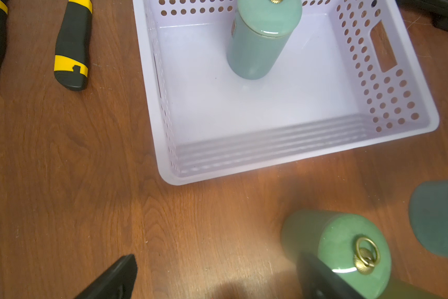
Query: Which way should the basket @ [342, 94] slide to get farther from the centre of the photo, left or right?
Result: right
Query: Which way should the gripper drift, right or left, to bump into the basket @ [342, 94]?
Result: right
